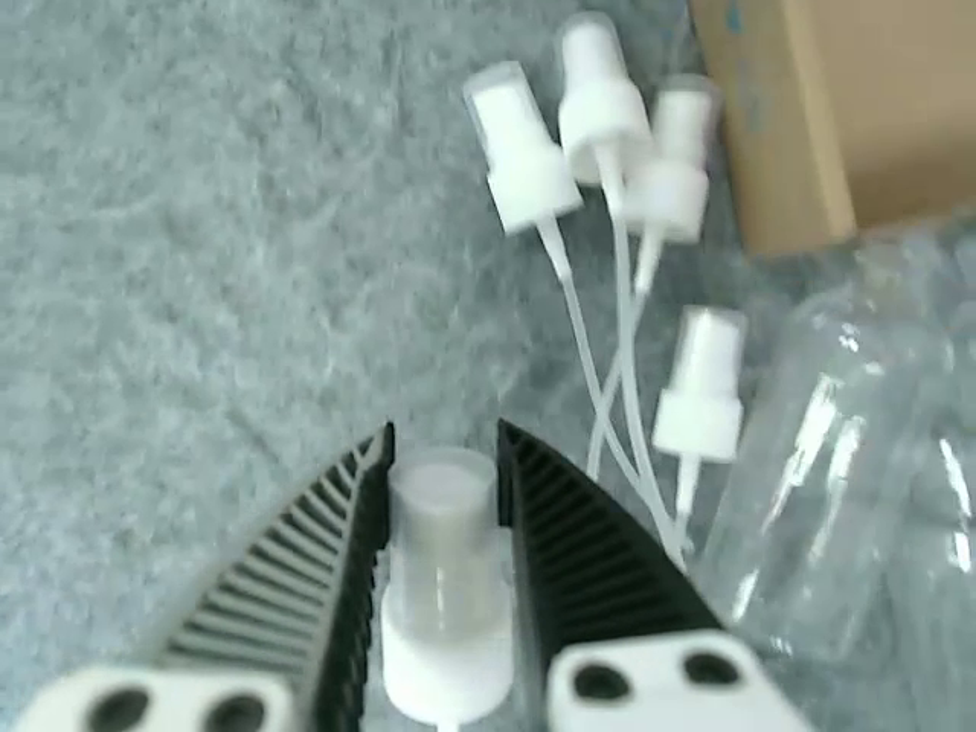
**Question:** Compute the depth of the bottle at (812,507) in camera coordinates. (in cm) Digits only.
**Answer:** 19.6

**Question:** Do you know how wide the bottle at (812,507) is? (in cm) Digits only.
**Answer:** 4.8

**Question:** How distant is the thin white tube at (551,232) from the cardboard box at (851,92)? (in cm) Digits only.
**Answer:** 9.3

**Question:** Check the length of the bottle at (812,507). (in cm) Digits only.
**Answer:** 11.9

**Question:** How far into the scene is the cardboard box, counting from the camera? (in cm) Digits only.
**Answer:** 19.2

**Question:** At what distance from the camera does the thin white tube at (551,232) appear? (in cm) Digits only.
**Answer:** 18.4

